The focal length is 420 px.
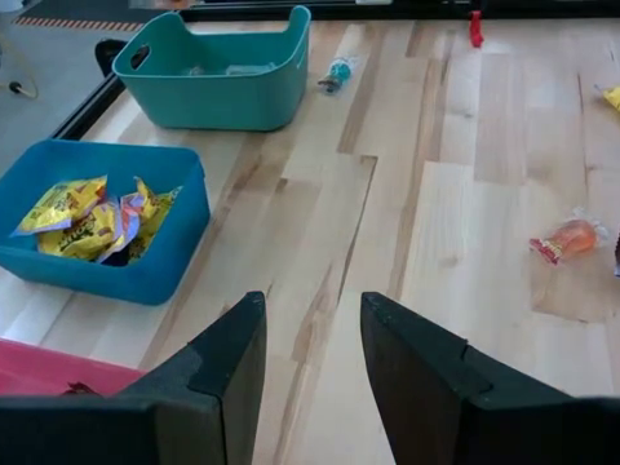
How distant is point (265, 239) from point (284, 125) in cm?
15.7

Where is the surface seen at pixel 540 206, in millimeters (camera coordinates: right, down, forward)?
(188, -22, 358)

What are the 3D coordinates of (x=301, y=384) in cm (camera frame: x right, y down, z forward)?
(-0.6, 10.3, 28.4)

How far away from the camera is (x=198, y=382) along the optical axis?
0.060 m

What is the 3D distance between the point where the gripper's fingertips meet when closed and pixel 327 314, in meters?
0.208

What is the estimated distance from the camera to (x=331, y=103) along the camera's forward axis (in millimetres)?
479

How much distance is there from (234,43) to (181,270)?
0.315 meters

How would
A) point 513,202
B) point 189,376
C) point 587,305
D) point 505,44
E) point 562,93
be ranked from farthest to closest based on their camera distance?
point 505,44
point 562,93
point 513,202
point 587,305
point 189,376

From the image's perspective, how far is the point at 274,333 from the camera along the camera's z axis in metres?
0.309

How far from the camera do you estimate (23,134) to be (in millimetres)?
2035

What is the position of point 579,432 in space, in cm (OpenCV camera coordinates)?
(2.5, 1.9, 4.1)

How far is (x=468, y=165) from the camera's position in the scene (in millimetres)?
396

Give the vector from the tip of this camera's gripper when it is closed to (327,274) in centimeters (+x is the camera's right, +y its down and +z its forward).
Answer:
(1.2, 1.3, 22.6)

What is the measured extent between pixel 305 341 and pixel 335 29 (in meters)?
0.461

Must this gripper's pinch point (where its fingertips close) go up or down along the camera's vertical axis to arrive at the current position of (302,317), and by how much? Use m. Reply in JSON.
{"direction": "down", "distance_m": 0.044}

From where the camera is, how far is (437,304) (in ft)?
1.021

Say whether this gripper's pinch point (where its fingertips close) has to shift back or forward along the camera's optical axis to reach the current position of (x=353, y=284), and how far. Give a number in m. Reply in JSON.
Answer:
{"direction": "forward", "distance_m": 0.218}

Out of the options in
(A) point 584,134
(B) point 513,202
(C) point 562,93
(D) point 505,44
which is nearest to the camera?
(B) point 513,202

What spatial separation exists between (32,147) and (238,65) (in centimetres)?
26.4

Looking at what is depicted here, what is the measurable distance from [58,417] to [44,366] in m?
0.289

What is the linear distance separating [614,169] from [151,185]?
0.408m

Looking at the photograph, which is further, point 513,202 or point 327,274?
point 513,202

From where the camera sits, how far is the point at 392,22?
580 mm

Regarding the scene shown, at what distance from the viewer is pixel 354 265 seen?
1.112 ft

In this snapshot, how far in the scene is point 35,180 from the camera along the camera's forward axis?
1.248 feet

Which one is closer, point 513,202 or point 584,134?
point 513,202

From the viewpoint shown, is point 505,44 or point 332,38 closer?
point 505,44
